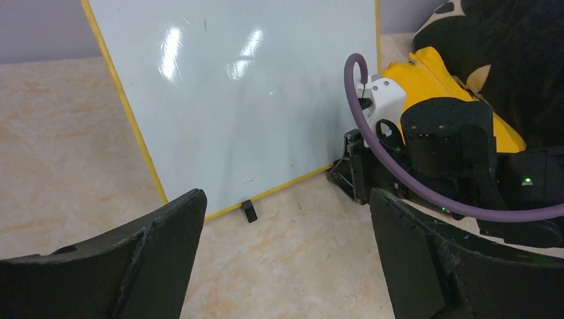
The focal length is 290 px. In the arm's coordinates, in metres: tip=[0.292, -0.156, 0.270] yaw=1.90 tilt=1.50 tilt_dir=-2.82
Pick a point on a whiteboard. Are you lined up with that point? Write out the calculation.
Whiteboard: at (226, 66)
Going straight down, the gripper lands at: (262, 296)
Error right in the picture ~ -0.060 m
Error up in the picture ~ 0.202 m
Picture right, in the arm's axes = (cos(yaw), sin(yaw)) = (cos(1.90), sin(1.90)) = (-0.323, 0.946)
Picture up, in the arm's axes = (-sin(yaw), cos(yaw)) = (-0.946, -0.323)
Move = error right * picture right + error up * picture up = -0.060 * (-0.323, 0.946) + 0.202 * (-0.946, -0.323) = (-0.172, -0.122) m
Target = tip + move = (0.292, -0.156) + (-0.172, -0.122) = (0.120, -0.278) m
Length of the move = sqrt((-0.172)**2 + (-0.122)**2) = 0.211 m
Lined up (within 0.02 m)? 0.211 >= 0.02, so no
